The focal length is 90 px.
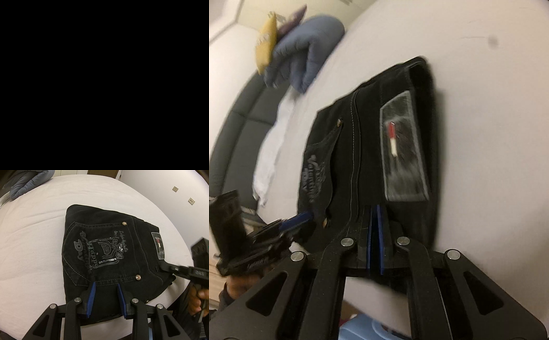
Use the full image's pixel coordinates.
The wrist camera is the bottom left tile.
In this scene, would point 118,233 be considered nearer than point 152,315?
No

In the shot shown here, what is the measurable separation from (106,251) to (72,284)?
7.7cm

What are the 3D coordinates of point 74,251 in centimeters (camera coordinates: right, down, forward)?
(-4.6, -0.6, 12.8)

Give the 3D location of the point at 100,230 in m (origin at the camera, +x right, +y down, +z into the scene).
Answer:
(-0.008, -0.047, 0.164)

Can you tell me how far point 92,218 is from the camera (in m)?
0.172

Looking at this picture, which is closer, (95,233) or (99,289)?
(99,289)

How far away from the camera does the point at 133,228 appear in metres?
0.185

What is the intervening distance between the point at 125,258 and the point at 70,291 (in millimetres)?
105

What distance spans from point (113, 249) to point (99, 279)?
2.24 inches

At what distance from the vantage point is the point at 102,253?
0.473 feet

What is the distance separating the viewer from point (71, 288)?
0.344 feet

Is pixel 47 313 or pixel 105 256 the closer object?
pixel 47 313

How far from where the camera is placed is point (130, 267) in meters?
0.144

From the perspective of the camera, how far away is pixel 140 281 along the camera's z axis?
13.7 cm

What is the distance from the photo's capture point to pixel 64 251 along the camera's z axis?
0.405 ft

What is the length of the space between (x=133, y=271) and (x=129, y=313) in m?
0.092

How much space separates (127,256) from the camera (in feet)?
0.503

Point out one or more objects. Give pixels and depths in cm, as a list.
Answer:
- folded pants [106,255]: 14.4 cm
